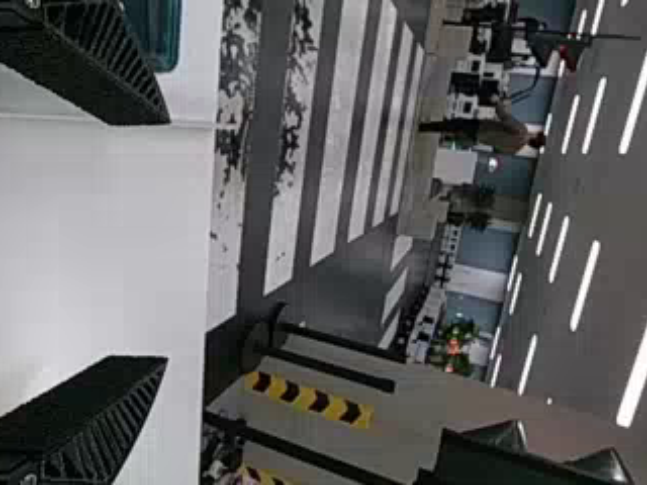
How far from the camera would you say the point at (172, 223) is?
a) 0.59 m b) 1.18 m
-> a) 0.59 m
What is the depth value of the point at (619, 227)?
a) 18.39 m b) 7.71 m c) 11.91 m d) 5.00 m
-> d) 5.00 m
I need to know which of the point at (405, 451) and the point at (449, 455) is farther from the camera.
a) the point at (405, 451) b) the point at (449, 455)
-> a) the point at (405, 451)
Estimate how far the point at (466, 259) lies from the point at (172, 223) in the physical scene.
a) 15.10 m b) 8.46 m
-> a) 15.10 m
